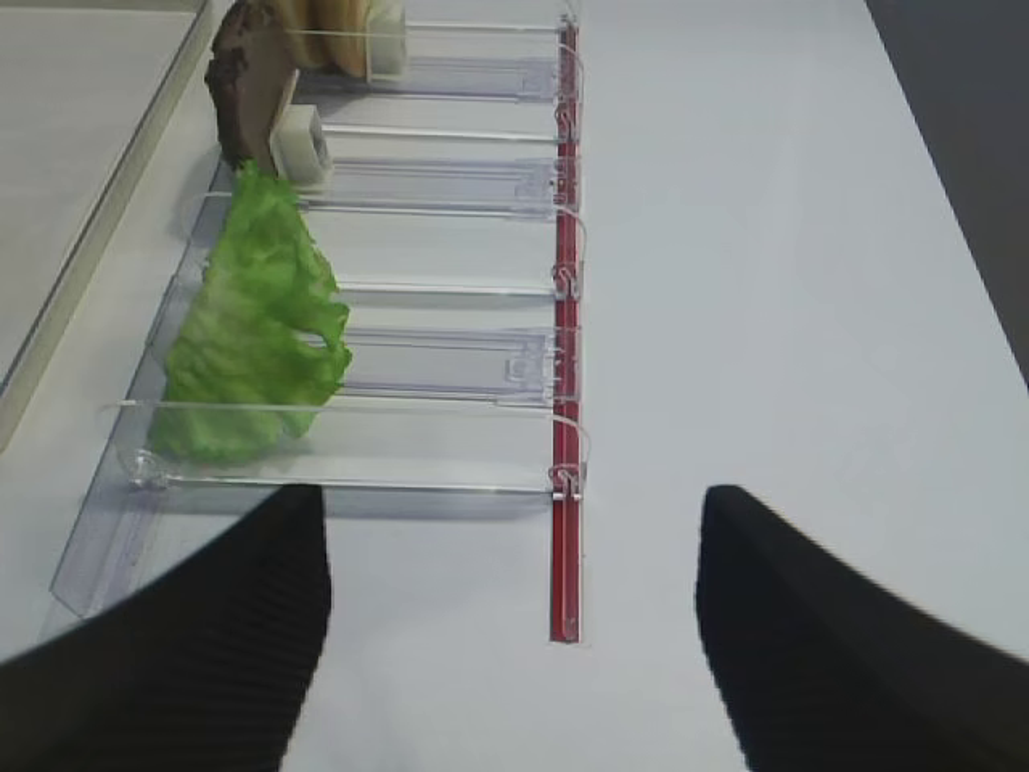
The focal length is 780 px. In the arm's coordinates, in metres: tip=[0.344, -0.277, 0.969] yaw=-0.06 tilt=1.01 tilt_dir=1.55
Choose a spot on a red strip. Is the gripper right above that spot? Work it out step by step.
Red strip: at (563, 322)
Going straight down, the gripper lands at: (542, 740)
Gap right in the picture: about 0.013 m
Gap up in the picture: about 0.178 m
Picture right, in the arm's axes = (cos(yaw), sin(yaw)) = (cos(-0.06), sin(-0.06)) = (0.998, -0.060)
Picture up, in the arm's axes = (-sin(yaw), cos(yaw)) = (0.060, 0.998)
Move = gap right * picture right + gap up * picture up = 0.013 * (0.998, -0.060) + 0.178 * (0.060, 0.998) = (0.024, 0.177) m
Goal = tip + move = (0.344, -0.277) + (0.024, 0.177) = (0.368, -0.100) m
Distance to move = sqrt(0.024^2 + 0.177^2) = 0.179 m
Lined up (within 0.02 m)? 0.179 >= 0.02, so no
